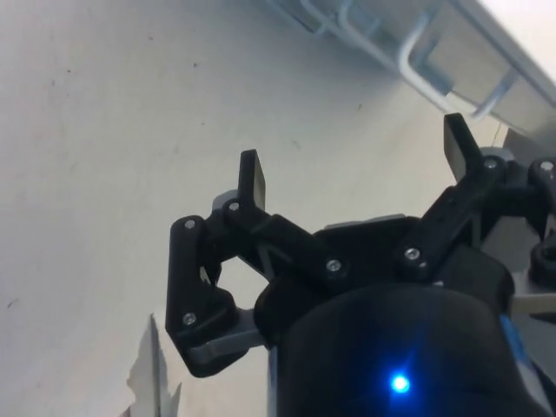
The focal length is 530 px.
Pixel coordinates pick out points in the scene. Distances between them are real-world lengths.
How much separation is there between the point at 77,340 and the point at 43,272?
10.4cm

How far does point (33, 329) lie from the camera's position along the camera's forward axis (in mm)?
610

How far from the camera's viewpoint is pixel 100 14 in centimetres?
47.3

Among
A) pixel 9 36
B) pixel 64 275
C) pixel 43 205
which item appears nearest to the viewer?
pixel 9 36

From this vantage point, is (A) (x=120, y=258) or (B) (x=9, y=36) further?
(A) (x=120, y=258)

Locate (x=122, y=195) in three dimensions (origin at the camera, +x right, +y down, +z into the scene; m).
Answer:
(-0.167, -0.024, 0.561)

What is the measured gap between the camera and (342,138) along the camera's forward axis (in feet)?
1.985

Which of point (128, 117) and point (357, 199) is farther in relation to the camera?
point (357, 199)

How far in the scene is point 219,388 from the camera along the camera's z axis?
0.743 metres

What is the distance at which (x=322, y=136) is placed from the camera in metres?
0.597

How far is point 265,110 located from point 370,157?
14.6 cm

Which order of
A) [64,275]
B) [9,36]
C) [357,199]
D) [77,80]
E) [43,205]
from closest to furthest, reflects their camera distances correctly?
[9,36] < [77,80] < [43,205] < [64,275] < [357,199]

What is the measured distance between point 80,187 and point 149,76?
0.136 metres

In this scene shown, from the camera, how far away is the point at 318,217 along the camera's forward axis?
0.649 meters

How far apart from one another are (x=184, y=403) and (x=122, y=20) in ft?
1.581

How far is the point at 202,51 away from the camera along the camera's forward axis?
20.23 inches

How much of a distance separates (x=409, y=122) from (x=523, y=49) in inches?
16.36

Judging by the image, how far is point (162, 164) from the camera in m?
0.557

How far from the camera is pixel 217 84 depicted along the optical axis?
0.534 m

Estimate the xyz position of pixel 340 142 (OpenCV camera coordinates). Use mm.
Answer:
(69, -86, 607)

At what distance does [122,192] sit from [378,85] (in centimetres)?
30.1

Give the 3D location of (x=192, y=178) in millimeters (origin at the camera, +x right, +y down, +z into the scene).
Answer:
(-95, -43, 575)

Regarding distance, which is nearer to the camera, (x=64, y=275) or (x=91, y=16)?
(x=91, y=16)
